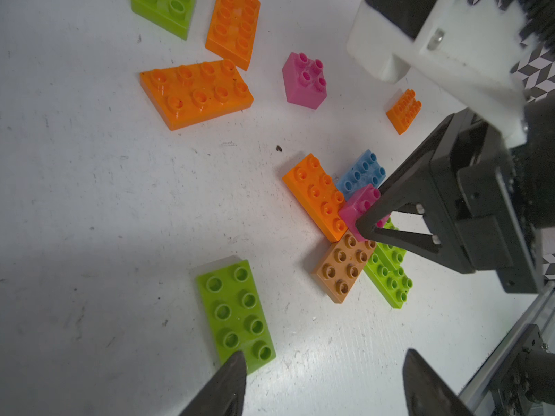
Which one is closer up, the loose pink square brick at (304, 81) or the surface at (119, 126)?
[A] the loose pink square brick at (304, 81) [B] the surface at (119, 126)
B
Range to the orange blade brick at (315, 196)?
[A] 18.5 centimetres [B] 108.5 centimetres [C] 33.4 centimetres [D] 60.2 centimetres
A
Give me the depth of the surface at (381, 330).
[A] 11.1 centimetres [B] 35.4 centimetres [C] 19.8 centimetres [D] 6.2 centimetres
C
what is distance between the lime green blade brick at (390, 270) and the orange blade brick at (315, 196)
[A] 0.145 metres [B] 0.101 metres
B
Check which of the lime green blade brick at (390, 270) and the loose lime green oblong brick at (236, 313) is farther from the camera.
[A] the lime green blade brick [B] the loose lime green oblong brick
A
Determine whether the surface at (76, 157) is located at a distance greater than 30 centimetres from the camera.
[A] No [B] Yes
A
